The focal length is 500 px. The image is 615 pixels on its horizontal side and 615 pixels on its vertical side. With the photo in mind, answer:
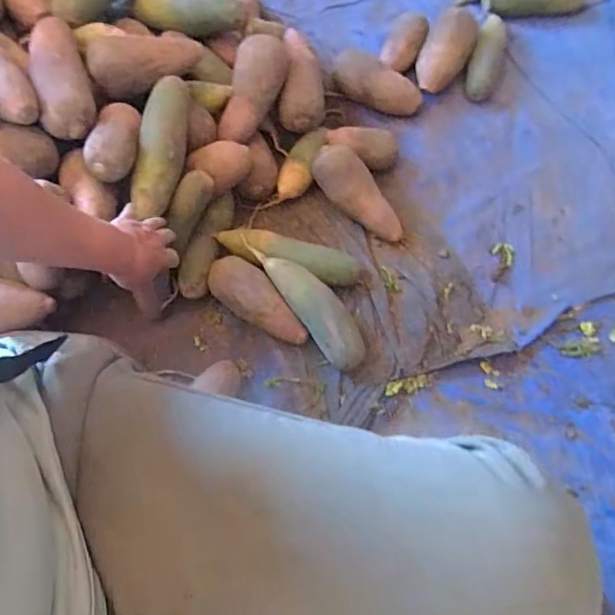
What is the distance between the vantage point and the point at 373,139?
772mm

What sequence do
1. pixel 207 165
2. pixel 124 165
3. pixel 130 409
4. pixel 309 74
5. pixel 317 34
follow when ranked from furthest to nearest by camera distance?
1. pixel 317 34
2. pixel 309 74
3. pixel 207 165
4. pixel 124 165
5. pixel 130 409

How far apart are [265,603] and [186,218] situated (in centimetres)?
53.7

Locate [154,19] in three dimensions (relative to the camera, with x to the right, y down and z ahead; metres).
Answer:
(-0.231, -0.436, 0.762)

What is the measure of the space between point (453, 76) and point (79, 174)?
59.6 centimetres

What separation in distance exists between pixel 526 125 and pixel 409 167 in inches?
7.76

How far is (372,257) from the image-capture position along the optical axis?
764 mm

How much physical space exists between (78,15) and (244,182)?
1.037 feet

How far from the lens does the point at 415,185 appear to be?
2.701ft

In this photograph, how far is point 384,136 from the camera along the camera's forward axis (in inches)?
30.34

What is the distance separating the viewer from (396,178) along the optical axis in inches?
32.87

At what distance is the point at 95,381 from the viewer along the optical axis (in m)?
0.357

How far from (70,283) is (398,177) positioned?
1.747ft

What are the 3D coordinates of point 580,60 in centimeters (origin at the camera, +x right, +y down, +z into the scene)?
(45.8, -41.5, 84.7)

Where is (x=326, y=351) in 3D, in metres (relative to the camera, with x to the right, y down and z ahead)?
(0.025, 0.059, 0.674)

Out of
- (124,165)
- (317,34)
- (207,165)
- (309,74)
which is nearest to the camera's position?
(124,165)

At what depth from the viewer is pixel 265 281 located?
68.8 centimetres

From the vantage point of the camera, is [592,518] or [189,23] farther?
[189,23]

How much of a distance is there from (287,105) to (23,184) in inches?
19.28

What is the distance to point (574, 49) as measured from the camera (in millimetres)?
856

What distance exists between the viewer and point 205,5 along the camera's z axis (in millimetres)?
733

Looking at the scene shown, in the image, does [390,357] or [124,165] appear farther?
[390,357]
